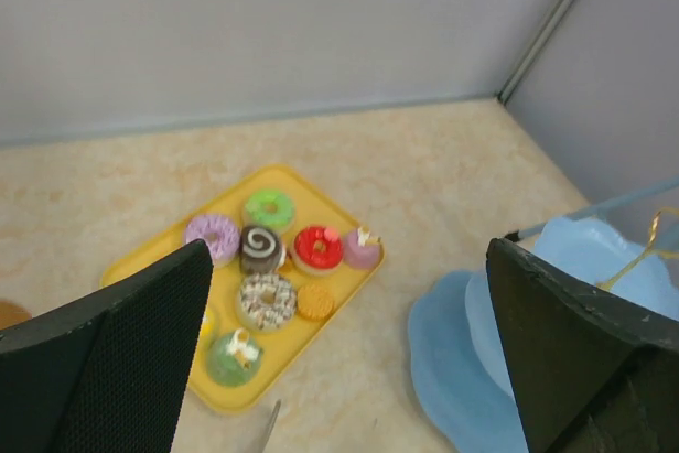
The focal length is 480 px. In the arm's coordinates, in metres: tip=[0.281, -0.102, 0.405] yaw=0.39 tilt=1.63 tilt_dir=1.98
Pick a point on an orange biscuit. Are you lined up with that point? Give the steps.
Orange biscuit: pixel (315, 302)
Going straight down, the gripper lands: below the image
Gap right in the image ≈ 0.065 m
Gap up in the image ≈ 0.205 m
Image right, in the arm's axes = (cos(yaw), sin(yaw)) = (cos(0.39), sin(0.39)) = (0.925, 0.380)
Image up, in the arm's axes = (-sin(yaw), cos(yaw)) = (-0.380, 0.925)
Move = gap right × image right + gap up × image up = 0.065 × (0.925, 0.380) + 0.205 × (-0.380, 0.925) = (-0.018, 0.214) m
Target = tip + move = (0.281, -0.102) + (-0.018, 0.214) = (0.263, 0.112) m
Length of the move = √((-0.018)² + 0.214²) = 0.215 m
Lined up (within 0.02 m)? 0.215 ≥ 0.02, so no
